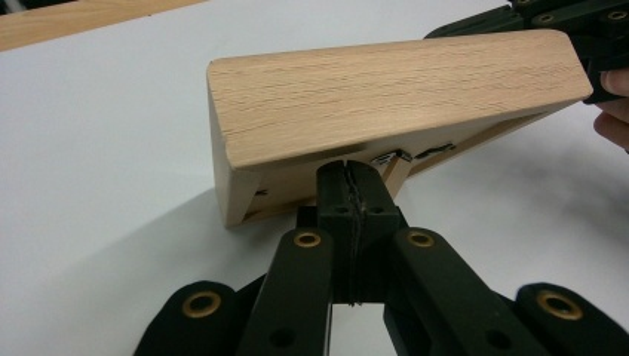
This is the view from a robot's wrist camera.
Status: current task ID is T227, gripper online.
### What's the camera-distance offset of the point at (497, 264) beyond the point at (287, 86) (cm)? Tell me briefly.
Close to 11.2 centimetres.

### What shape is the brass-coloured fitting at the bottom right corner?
It is round, like a ring with a dark centre.

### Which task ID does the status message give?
The task ID is T227.

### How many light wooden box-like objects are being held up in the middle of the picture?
Just one.

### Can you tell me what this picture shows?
A light wooden, box-like object with an open underside is held above a white surface by black grippers, with part of a person's hand visible at the right edge.

